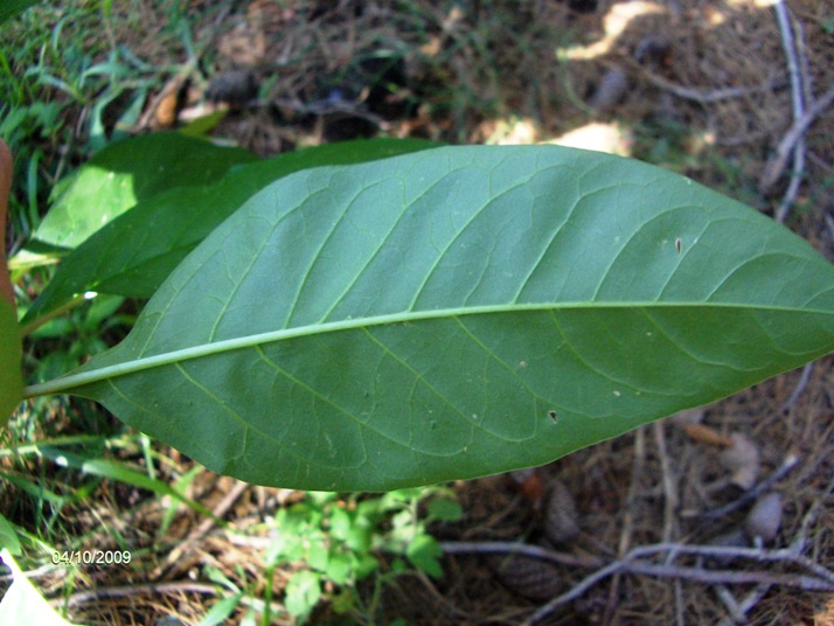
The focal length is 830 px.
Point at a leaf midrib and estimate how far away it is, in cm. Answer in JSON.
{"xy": [351, 325], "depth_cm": 18.8}
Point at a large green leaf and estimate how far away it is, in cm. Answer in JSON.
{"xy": [185, 225], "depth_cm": 23.6}
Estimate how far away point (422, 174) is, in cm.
19.1
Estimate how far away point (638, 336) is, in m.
0.18
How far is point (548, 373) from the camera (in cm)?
18.3
